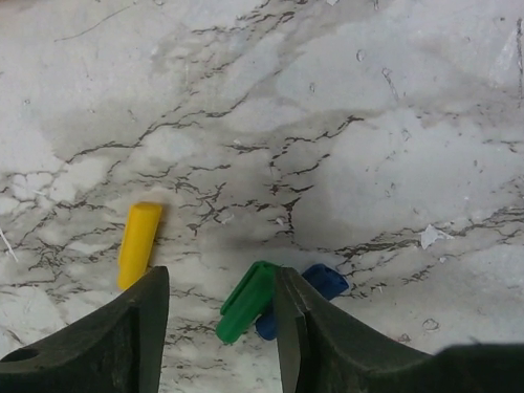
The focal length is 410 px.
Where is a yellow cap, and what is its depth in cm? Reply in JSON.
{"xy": [146, 214], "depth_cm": 16.7}
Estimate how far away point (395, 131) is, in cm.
14.3
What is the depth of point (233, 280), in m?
0.177
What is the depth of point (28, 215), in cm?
19.3
